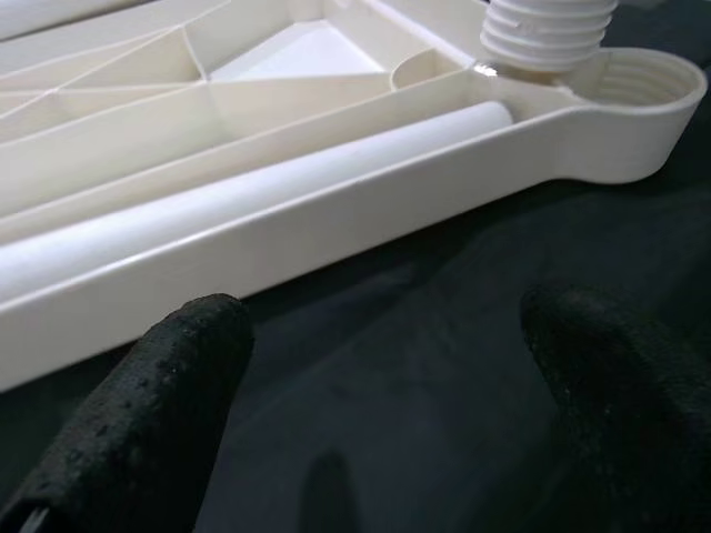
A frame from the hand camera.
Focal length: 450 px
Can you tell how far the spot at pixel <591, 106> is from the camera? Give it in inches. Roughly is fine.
About 6 inches.
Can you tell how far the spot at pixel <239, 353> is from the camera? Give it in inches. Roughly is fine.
About 4 inches.
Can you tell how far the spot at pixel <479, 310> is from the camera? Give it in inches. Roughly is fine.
About 7 inches.
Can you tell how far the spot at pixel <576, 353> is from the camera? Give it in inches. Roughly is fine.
About 3 inches.
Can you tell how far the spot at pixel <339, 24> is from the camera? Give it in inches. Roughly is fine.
About 12 inches.
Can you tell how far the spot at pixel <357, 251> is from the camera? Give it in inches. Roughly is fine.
About 7 inches.
